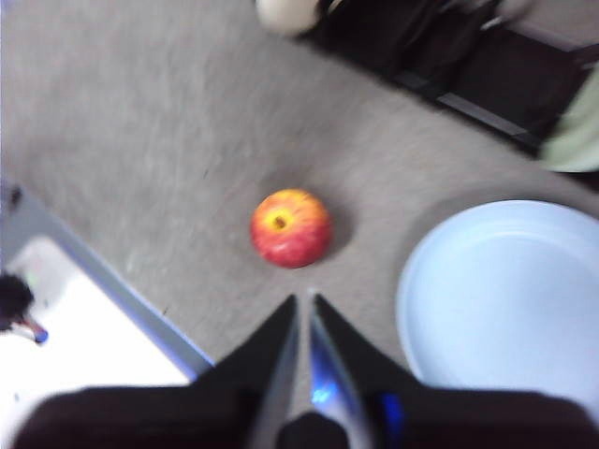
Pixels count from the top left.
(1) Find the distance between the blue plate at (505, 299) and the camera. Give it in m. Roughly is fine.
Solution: 0.36 meters.
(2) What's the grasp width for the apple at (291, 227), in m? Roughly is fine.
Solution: 0.07 meters.
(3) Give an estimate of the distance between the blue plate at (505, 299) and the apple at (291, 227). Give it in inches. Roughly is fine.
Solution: 8 inches.
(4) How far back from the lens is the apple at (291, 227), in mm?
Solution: 368 millimeters.
